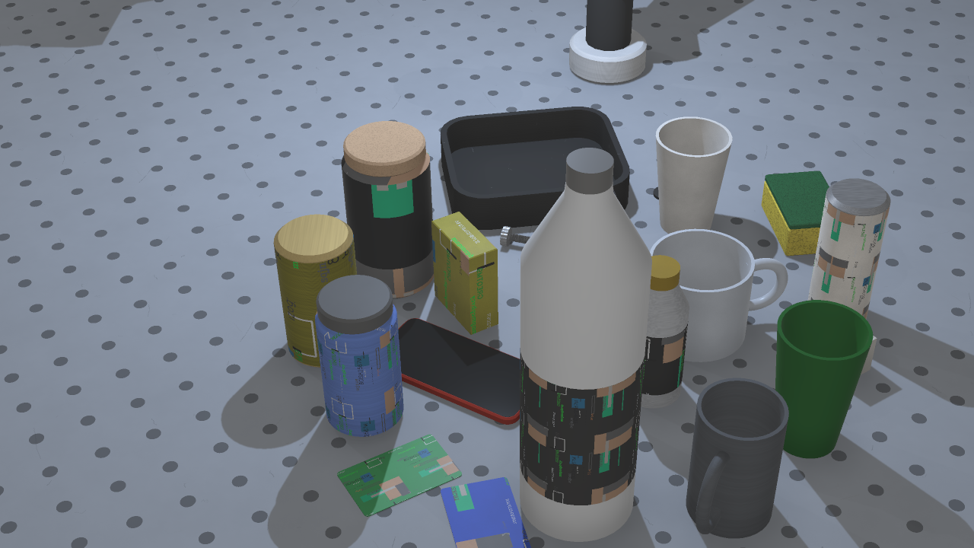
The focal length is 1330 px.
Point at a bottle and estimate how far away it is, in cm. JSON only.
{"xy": [582, 357], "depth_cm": 88.4}
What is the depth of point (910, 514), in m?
1.014
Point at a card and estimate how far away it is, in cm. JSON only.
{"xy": [399, 475], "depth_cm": 105.2}
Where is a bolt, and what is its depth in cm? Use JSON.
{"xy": [510, 237], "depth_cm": 128.4}
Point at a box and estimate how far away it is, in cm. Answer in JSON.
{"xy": [465, 272], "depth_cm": 115.0}
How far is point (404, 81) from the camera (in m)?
1.549
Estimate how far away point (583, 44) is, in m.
1.540
